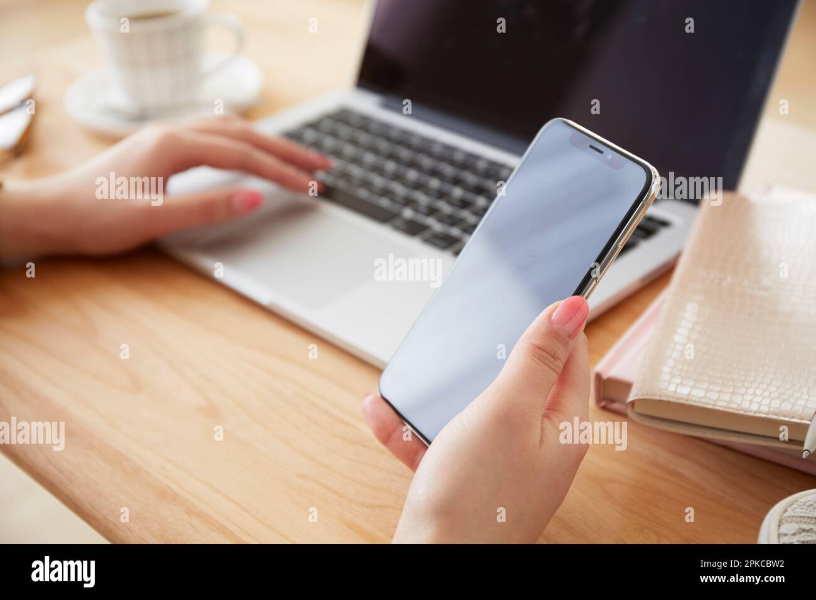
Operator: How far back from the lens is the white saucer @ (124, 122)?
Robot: About 0.781 metres
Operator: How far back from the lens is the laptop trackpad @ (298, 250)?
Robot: About 0.639 metres
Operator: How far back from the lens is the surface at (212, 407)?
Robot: About 0.551 metres
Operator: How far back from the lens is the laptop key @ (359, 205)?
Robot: About 0.669 metres
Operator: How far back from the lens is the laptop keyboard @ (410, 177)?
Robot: About 0.691 metres
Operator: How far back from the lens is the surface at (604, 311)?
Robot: About 0.599 metres
